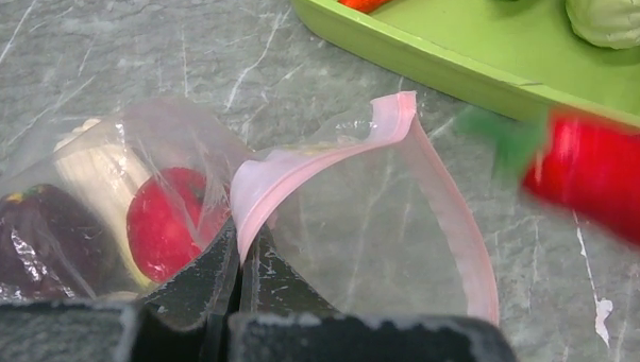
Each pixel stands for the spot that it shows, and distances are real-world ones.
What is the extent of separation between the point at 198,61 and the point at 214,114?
0.06 meters

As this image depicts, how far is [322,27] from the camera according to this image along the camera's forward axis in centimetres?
38.4

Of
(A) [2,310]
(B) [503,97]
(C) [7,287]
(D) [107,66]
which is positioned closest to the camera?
(A) [2,310]

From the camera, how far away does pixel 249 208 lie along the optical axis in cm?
11.8

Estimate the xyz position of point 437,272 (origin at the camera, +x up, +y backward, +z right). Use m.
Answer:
(-0.070, -0.364, 0.089)

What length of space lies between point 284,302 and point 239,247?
0.03m

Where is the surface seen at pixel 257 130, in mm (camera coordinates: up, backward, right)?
(44, -388, -54)

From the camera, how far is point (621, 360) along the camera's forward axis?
0.36 meters

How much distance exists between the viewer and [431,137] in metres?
0.40

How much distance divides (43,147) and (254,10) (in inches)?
8.84

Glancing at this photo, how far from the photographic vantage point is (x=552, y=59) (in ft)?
1.40

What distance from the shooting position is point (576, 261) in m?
0.38

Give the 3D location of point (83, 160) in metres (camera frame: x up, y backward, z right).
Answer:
(0.015, -0.320, -0.174)

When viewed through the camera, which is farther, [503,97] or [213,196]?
[503,97]

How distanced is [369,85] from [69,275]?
0.921 ft

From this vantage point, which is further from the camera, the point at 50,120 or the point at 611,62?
the point at 611,62

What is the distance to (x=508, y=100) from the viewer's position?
360 mm

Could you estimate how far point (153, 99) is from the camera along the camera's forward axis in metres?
0.39

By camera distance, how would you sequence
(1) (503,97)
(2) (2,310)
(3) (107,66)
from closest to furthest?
(2) (2,310) → (1) (503,97) → (3) (107,66)

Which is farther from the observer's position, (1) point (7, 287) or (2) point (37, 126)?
(2) point (37, 126)

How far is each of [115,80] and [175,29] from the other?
0.240 ft

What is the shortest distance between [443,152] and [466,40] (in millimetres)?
110

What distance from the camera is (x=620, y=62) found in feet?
1.42
